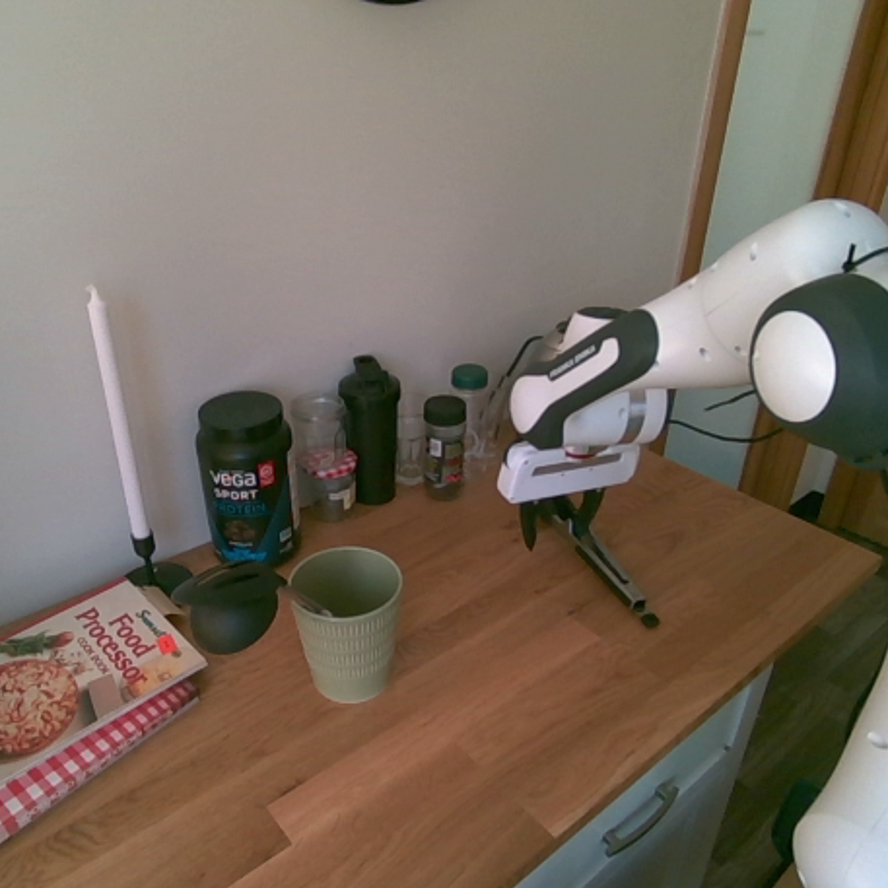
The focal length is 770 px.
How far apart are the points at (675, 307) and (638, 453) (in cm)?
40.0
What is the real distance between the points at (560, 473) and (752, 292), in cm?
46.1
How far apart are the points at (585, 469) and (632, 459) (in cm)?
7.1
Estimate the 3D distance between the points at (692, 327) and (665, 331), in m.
0.03
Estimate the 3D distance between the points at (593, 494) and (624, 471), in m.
0.05
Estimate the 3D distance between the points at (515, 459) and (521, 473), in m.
0.02
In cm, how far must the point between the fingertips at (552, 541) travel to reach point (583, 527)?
4.8
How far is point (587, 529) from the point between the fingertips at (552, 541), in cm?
5.2
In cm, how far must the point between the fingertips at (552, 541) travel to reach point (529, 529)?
6.7
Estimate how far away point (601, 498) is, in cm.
106.3
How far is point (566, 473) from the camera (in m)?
1.00
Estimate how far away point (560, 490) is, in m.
1.02
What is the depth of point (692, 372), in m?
0.65
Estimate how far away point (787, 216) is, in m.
0.55
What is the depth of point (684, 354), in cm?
64.6
